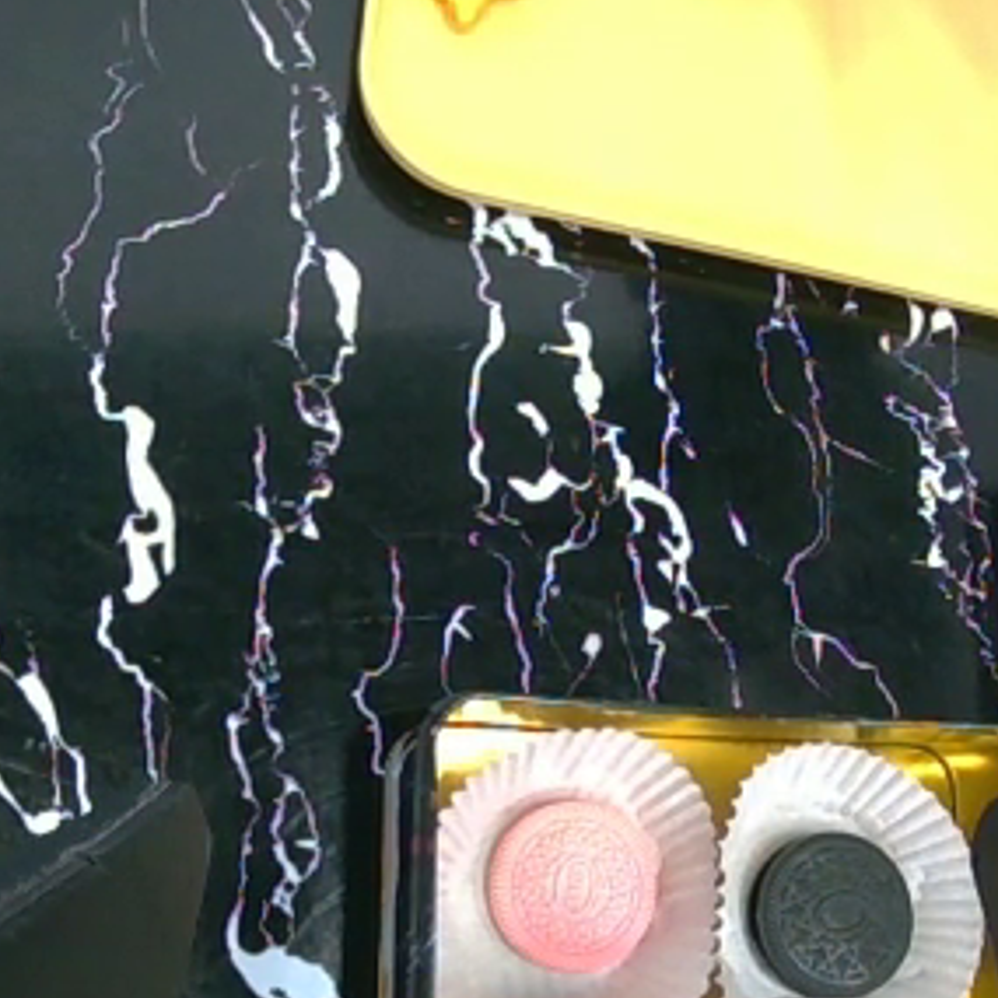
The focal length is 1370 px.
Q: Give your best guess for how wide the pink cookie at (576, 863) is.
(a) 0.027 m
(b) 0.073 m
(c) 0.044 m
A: (c) 0.044 m
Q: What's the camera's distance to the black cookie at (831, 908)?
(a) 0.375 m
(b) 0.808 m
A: (a) 0.375 m
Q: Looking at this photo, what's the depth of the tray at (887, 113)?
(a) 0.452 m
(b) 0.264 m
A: (a) 0.452 m
